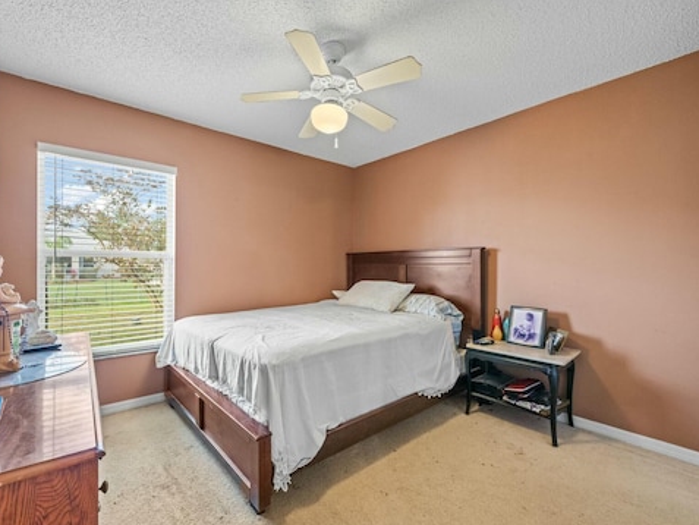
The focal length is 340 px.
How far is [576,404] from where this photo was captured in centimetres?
283

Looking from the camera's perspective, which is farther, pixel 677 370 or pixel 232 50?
pixel 677 370

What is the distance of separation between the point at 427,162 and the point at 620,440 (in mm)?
2875

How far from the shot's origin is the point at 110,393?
8.57 feet

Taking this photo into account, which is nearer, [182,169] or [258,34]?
[258,34]

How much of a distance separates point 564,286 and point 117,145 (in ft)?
12.7

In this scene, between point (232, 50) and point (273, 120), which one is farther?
point (273, 120)

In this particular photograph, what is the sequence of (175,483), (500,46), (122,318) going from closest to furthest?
1. (175,483)
2. (500,46)
3. (122,318)

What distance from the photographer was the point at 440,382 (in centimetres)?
286

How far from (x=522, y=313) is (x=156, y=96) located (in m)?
3.49

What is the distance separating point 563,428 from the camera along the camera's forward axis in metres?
2.76

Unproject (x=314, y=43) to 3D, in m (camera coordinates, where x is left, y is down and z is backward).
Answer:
(0.18, -1.04, -1.60)

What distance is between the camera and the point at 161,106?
8.96ft

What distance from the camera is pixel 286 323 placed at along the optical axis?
2.63 meters

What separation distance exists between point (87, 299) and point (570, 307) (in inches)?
154

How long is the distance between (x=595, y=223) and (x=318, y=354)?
233 cm

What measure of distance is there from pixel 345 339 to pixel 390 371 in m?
0.49

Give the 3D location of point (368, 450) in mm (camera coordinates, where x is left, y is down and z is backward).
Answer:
(-108, 1266, -2286)

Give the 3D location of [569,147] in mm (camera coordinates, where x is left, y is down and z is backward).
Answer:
(-1716, -913, -2893)

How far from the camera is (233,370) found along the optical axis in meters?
1.93

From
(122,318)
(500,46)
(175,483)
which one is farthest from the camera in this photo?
(122,318)

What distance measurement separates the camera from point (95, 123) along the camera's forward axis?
2.56 metres

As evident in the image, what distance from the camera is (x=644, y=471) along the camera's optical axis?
7.44 ft
